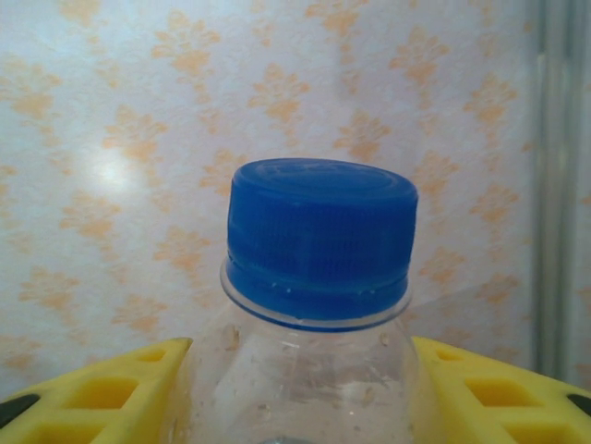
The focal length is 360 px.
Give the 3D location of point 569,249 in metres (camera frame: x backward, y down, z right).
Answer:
(-0.421, 0.036, 0.318)

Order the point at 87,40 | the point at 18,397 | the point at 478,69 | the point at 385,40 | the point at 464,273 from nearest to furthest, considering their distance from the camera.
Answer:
1. the point at 18,397
2. the point at 87,40
3. the point at 385,40
4. the point at 478,69
5. the point at 464,273

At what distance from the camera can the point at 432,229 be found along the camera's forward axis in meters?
0.426

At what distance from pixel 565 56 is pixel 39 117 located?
1.631 ft

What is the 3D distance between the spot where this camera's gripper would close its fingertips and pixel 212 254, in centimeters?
31.3

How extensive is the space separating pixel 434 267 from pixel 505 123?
0.599 ft

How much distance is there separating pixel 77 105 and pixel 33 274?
18.0 cm

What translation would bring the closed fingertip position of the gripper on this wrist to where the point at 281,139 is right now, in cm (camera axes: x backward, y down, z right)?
(-26.7, -11.5, -1.8)

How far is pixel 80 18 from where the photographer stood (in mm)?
301

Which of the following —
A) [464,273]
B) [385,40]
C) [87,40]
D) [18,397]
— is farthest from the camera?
[464,273]

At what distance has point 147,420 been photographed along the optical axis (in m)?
0.060

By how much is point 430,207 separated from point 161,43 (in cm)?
32.3

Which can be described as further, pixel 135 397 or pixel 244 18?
pixel 244 18

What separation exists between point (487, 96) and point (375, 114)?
4.86 inches

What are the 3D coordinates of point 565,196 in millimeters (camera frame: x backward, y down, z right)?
(-399, -25, 297)

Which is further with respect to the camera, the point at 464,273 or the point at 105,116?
the point at 464,273

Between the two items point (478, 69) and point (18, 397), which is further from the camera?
point (478, 69)

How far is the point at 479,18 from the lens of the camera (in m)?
0.350

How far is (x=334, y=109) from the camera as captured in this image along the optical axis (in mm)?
359

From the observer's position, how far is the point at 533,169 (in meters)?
0.411

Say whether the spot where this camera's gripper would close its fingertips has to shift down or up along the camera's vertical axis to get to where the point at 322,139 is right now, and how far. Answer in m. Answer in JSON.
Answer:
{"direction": "up", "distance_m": 0.116}

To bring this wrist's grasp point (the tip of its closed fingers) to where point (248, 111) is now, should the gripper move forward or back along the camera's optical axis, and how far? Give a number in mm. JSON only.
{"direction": "forward", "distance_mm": 254}

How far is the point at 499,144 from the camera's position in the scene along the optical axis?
399 mm

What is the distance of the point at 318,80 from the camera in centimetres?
34.7

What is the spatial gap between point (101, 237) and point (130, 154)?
0.092 metres

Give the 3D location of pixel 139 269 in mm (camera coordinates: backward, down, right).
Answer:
(-384, 54, -170)

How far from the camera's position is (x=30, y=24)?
0.973ft
